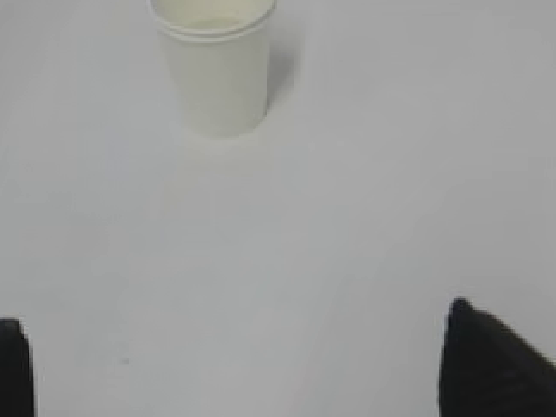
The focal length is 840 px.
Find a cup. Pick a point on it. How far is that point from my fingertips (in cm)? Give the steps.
Where the fingertips would meet: pixel (234, 375), depth ≈ 12.1 cm
Cup: pixel (216, 47), depth ≈ 45.8 cm
Ahead = object depth - fingertip depth = 45.8 - 12.1 = 33.7 cm
Right of the fingertips ≈ -1.4 cm
Down from the fingertips ≈ -10.7 cm
Distance = √(ahead² + right² + down²) = √(33.7² + (-1.4)² + (-10.7)²) = 35.4 cm
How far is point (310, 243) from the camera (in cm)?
45.4
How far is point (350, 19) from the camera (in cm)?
59.4
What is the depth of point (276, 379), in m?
0.398
